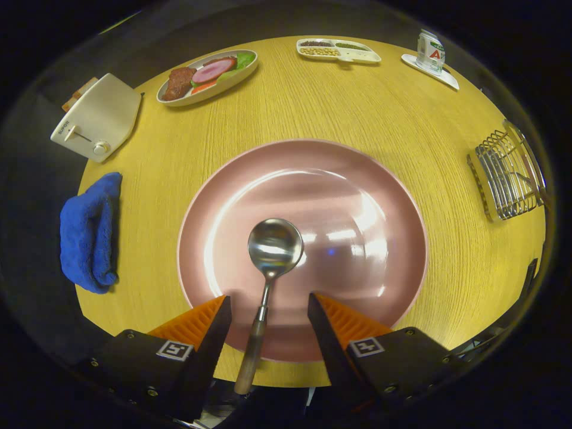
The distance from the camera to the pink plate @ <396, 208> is 5.2in.
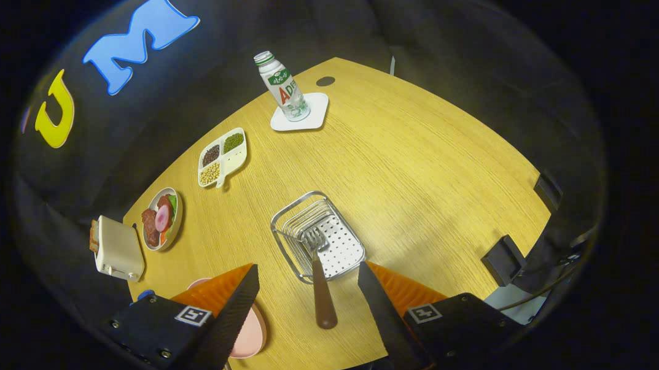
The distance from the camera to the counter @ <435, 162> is 11.2in.
